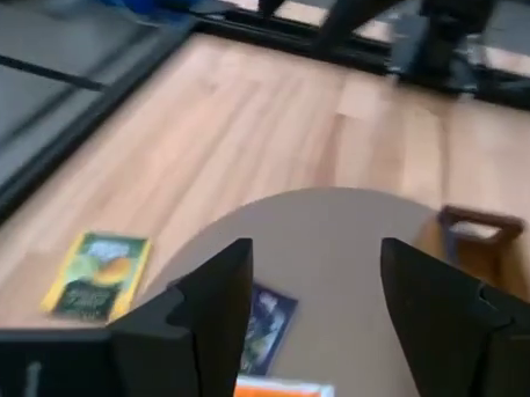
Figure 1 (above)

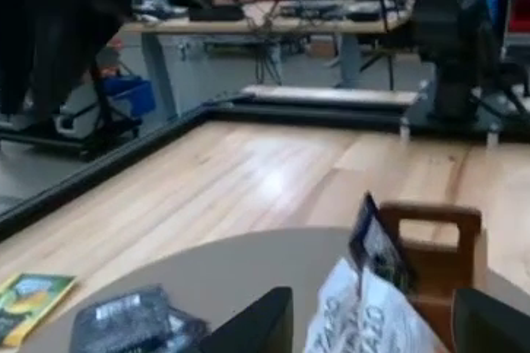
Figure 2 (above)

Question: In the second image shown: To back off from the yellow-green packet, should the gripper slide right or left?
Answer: right

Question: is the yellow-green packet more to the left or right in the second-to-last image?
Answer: left

